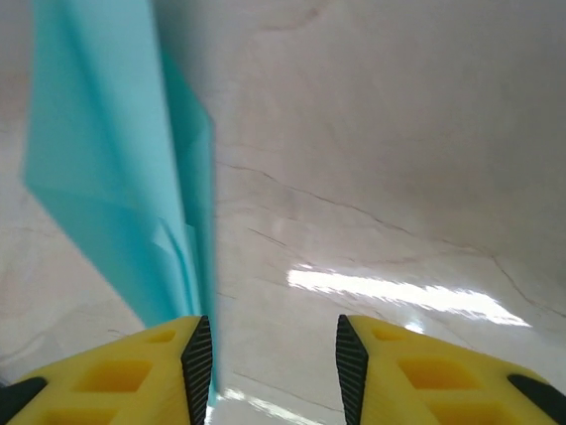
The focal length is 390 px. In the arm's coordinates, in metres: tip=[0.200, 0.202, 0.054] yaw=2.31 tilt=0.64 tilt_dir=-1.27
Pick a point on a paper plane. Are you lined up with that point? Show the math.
Paper plane: at (118, 187)
Where the gripper would land if lowered vertically: (353, 266)
Gap right in the picture ≈ -0.099 m
Gap up in the picture ≈ 0.021 m
Picture right, in the arm's axes = (cos(yaw), sin(yaw)) = (cos(2.31), sin(2.31)) = (-0.674, 0.739)
Picture up, in the arm's axes = (-sin(yaw), cos(yaw)) = (-0.739, -0.674)
Move = gap right × picture right + gap up × picture up = -0.099 × (-0.674, 0.739) + 0.021 × (-0.739, -0.674) = (0.051, -0.087) m
Goal = tip + move = (0.200, 0.202) + (0.051, -0.087) = (0.251, 0.115) m
Distance to move = √(0.051² + (-0.087)²) = 0.101 m
Lined up (within 0.02 m)? 0.101 ≥ 0.02, so no
